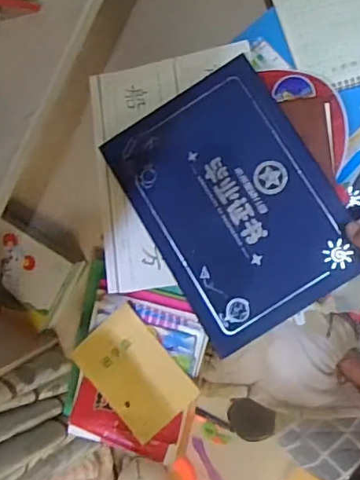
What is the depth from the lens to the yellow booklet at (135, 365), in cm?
84.0
